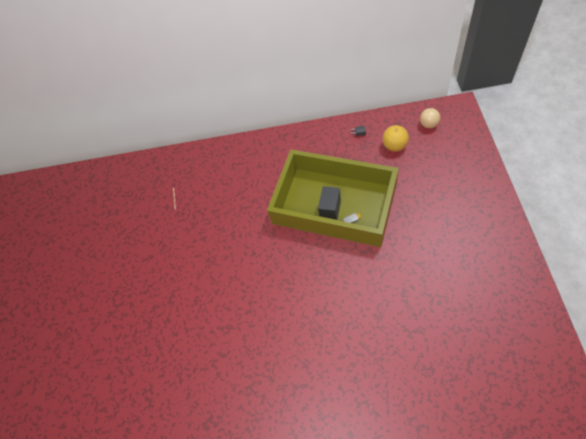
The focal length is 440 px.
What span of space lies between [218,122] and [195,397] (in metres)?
0.965

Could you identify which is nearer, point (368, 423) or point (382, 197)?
point (368, 423)

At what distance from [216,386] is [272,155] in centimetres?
65.4

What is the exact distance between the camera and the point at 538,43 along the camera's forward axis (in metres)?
2.399

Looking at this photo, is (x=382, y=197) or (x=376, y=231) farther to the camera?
(x=382, y=197)

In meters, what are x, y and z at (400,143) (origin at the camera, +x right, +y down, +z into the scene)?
(0.298, -0.212, 1.215)

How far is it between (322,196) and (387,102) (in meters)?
0.658

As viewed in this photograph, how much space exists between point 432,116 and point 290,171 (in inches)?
17.04

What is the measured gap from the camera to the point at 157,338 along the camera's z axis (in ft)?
3.612

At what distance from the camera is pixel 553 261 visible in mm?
1807

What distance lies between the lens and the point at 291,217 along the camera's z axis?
3.720 feet

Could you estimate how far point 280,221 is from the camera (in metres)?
1.179

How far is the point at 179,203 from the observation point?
1287 millimetres

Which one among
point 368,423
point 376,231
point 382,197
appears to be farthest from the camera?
point 382,197

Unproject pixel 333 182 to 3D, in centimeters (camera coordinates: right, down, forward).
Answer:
(11.5, -10.5, 124.1)

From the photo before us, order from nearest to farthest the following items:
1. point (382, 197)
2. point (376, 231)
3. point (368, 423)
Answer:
1. point (368, 423)
2. point (376, 231)
3. point (382, 197)

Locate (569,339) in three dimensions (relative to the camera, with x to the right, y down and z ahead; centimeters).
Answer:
(61.1, 26.7, 95.4)

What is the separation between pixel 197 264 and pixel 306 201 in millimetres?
337

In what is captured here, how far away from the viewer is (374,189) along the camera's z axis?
121.0cm

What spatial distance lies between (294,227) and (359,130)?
35.8 cm

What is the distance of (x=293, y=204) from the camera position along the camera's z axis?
4.022 ft

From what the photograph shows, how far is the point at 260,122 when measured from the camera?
5.372 feet
